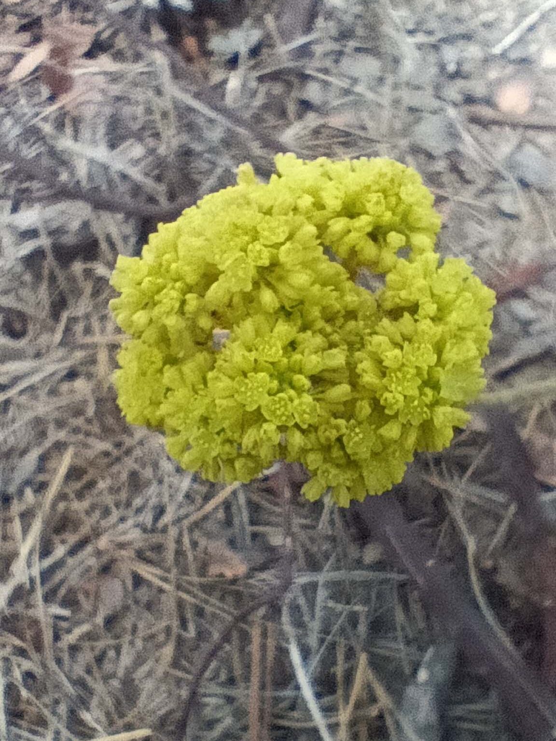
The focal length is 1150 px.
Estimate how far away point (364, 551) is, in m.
0.260
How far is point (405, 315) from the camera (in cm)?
21.9
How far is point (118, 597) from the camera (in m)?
0.266
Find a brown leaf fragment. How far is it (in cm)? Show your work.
Pixel: (517, 279)
Edges: (492, 289), (552, 265)
Size in pixels = √((552 − 492)² + (289 − 265)²) = 65 px
Real size ≈ 1.6 cm
Depth = focal length × real size / size in pixels = 1150 × 1.6 / 65 = 28.3 cm
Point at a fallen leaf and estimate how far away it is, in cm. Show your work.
Pixel: (68, 39)
Edges: (46, 39), (94, 37)
Size in pixels = √((94 − 46)² + (39 − 37)²) = 48 px
Real size ≈ 1.3 cm
Depth = focal length × real size / size in pixels = 1150 × 1.3 / 48 = 31.1 cm
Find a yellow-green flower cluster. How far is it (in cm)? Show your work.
Pixel: (301, 329)
Edges: (123, 347), (491, 308)
Size in pixels = √((491 − 123)² + (347 − 308)²) = 370 px
Real size ≈ 7.0 cm
Depth = focal length × real size / size in pixels = 1150 × 7.0 / 370 = 21.8 cm
